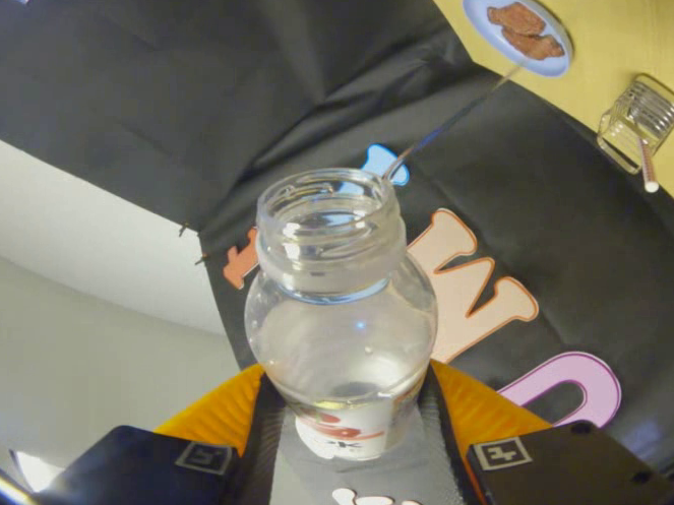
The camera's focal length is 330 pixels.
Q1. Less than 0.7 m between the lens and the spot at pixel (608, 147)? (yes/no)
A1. Yes.

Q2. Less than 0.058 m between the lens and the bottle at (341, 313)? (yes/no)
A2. No.

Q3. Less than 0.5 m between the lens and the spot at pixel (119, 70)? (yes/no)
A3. No.

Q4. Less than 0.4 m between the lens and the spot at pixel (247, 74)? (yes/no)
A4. No.

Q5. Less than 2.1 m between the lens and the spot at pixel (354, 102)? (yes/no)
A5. Yes.

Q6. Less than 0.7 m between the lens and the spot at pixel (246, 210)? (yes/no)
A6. No.

